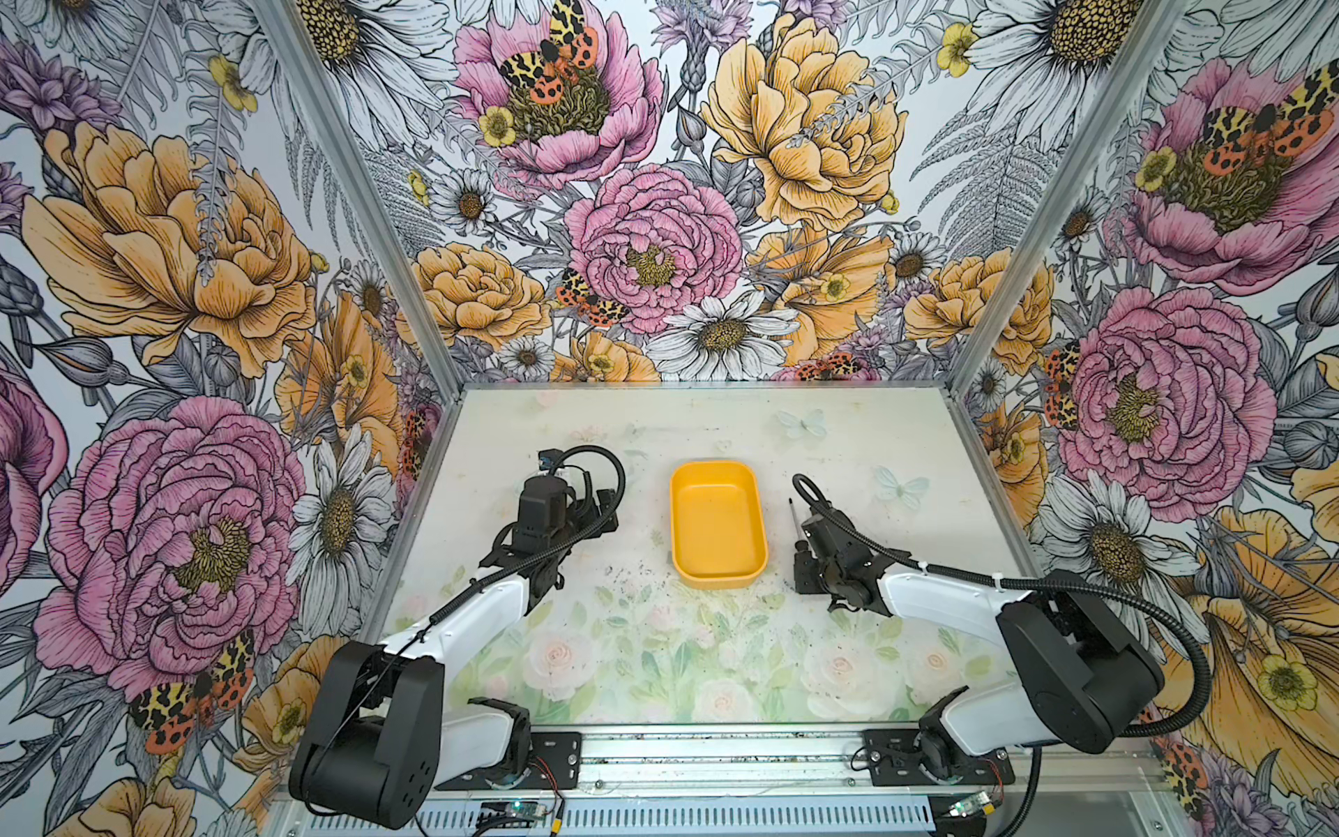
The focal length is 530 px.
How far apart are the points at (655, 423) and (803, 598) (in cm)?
48.7
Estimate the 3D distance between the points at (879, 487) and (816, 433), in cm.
17.3
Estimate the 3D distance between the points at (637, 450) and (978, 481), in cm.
70.2
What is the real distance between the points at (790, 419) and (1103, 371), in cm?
55.3
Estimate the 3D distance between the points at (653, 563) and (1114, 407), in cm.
79.1
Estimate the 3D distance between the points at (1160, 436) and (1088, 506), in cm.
17.8
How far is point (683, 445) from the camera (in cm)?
113.0
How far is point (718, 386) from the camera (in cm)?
127.8
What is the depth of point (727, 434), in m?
1.15
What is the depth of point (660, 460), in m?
1.10
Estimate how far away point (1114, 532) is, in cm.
83.1
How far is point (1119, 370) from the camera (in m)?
0.82
